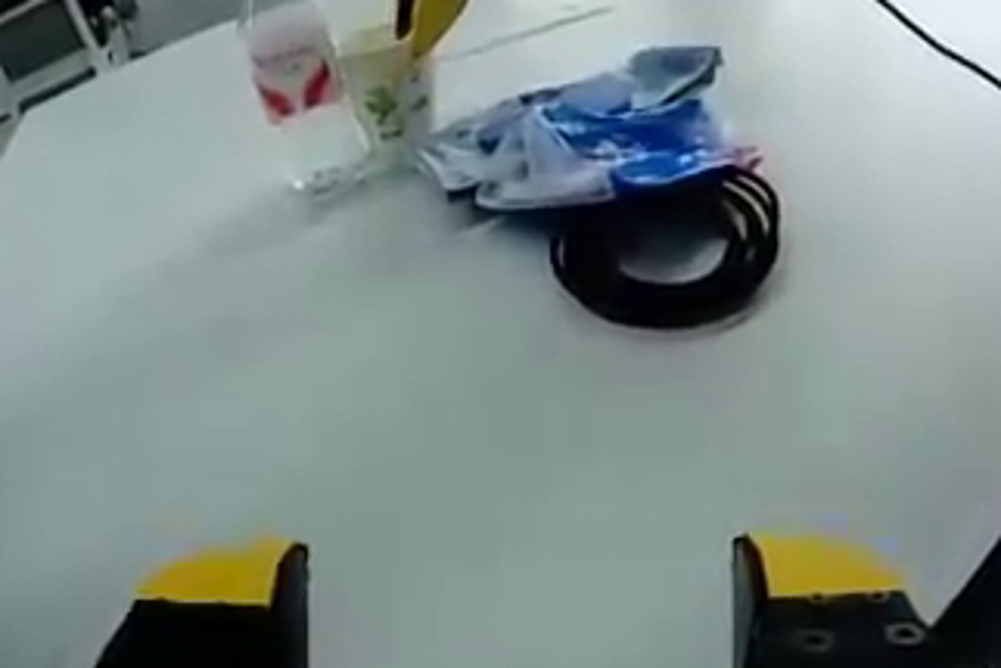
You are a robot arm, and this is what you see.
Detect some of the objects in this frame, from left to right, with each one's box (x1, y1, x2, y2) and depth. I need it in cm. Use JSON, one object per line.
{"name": "paper cup", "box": [339, 25, 432, 149], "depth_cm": 41.7}
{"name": "blue plastic bag", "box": [417, 47, 746, 211], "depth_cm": 36.1}
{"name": "coiled black cable", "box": [550, 168, 780, 329], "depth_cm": 31.8}

